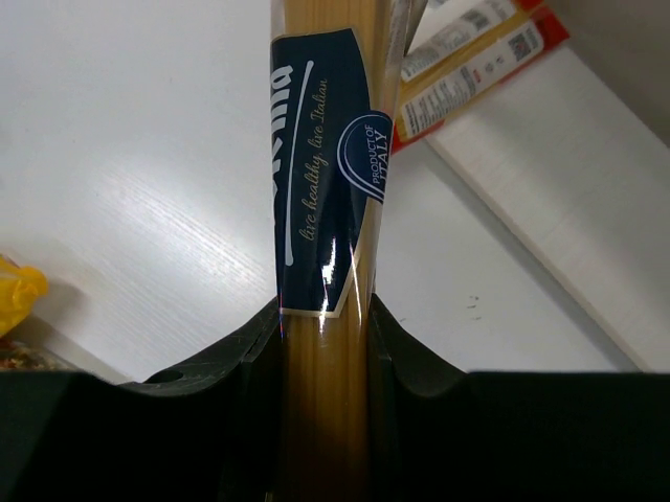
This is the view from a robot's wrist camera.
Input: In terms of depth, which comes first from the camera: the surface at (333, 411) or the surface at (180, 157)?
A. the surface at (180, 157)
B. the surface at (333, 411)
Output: B.
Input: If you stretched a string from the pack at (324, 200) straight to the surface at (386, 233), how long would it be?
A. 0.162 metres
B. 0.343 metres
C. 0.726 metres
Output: B.
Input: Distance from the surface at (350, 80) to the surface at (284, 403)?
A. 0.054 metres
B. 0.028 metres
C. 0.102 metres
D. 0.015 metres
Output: C.
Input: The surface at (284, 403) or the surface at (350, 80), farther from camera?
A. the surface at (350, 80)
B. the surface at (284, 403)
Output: A.
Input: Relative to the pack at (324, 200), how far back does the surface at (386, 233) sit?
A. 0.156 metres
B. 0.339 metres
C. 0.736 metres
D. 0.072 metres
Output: B.
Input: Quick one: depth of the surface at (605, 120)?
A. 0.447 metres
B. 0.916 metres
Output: A.
